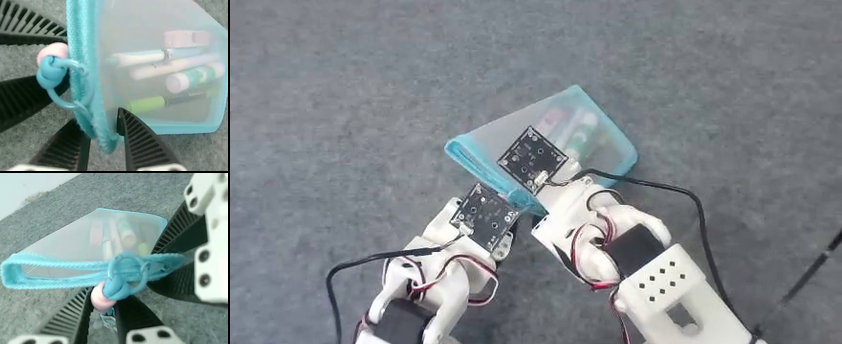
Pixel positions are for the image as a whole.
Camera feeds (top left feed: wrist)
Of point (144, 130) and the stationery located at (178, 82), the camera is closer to point (144, 130).
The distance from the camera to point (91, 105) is 10.3 cm.
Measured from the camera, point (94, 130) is 10.9 cm away.
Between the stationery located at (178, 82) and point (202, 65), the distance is 4.0 cm.
